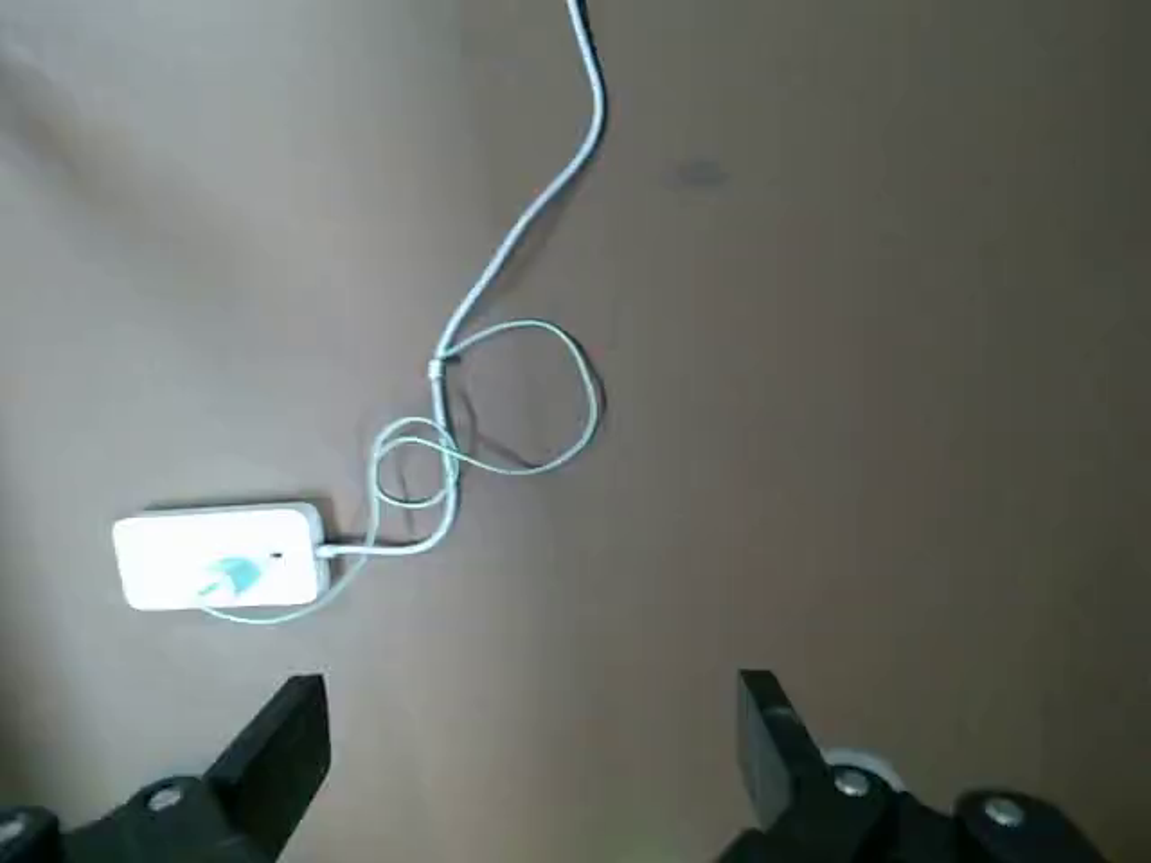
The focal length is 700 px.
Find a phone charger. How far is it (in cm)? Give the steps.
Position in the image: (213, 556)
Opposite edges: (217, 507), (223, 607)
Apparent span = √((223 - 217)² + (607 - 507)²) = 100 px
Real span ≈ 9.3 cm
Depth = focal length · real span / apparent span = 700 · 9.3 / 100 = 65.1 cm
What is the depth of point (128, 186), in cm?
60.1
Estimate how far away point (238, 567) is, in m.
0.620
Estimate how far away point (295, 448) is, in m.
0.629
